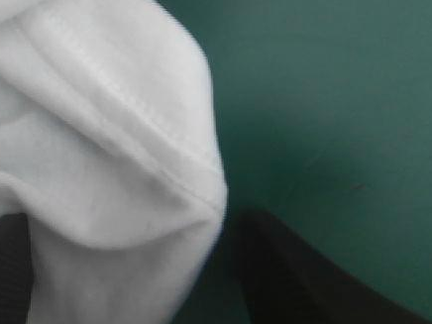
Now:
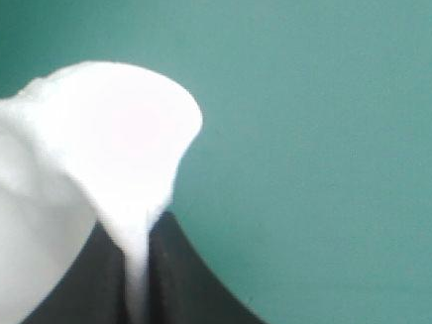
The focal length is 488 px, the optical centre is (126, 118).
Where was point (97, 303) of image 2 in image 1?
on the gripper
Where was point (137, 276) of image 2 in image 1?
moved
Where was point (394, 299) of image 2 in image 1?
out of view
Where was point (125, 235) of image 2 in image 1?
moved
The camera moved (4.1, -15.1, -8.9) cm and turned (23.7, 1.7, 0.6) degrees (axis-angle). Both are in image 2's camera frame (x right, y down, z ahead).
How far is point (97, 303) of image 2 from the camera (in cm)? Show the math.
Same point in image 1: it moves with the camera, so can't triangulate
Estimated depth ≈ 8.0 cm
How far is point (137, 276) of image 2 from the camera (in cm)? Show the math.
Same point in image 1: it moved, so can't triangulate
Estimated depth ≈ 10.3 cm
